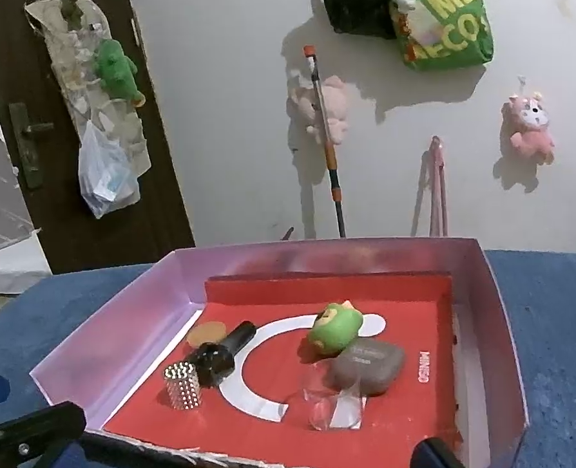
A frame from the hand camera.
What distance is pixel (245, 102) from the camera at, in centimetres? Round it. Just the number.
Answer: 150
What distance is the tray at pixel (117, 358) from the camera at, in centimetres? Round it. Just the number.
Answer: 32
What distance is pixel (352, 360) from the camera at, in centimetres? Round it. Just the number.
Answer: 28
